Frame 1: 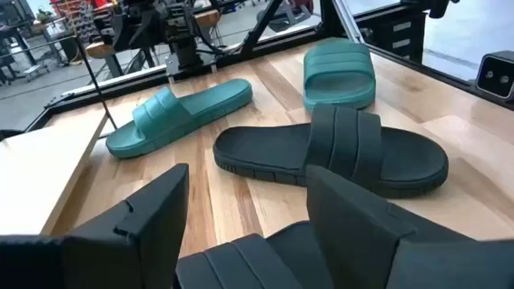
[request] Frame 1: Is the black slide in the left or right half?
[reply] Right.
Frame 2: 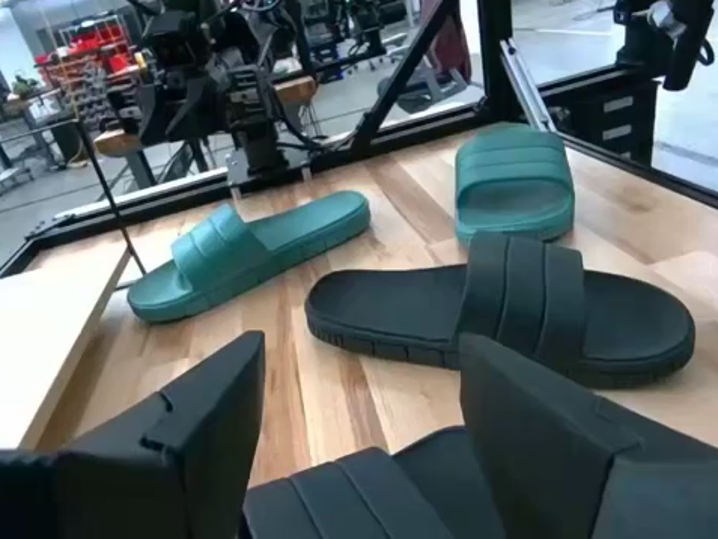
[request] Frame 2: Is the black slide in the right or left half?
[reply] Right.
